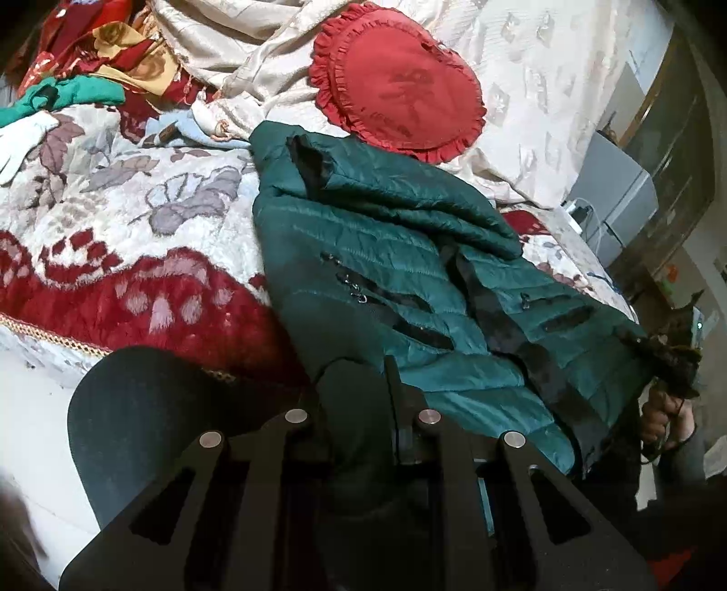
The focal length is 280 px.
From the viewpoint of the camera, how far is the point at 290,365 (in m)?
0.196

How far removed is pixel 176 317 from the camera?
0.608 ft

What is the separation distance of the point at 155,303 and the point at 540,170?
104.3 cm

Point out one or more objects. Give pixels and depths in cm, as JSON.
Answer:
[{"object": "red heart-shaped frilled cushion", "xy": [400, 86], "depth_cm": 45.7}]

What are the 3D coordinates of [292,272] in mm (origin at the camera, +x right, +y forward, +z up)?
(-46, 185, 17)

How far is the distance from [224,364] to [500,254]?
1.287ft

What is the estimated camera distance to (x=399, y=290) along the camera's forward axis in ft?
0.818

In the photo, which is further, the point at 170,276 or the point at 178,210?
the point at 178,210

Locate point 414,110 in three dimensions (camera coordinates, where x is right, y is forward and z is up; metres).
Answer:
(0.117, 0.501, 0.407)

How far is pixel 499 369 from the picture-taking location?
216 millimetres

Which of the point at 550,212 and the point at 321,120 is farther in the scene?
the point at 550,212

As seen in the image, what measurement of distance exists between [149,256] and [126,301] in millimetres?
46

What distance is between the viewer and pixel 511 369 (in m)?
0.218

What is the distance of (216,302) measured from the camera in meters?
0.202

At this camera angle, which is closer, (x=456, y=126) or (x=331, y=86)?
(x=331, y=86)

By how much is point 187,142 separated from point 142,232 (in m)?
0.257

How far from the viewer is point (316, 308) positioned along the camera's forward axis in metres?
0.151

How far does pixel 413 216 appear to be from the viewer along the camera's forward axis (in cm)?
30.6
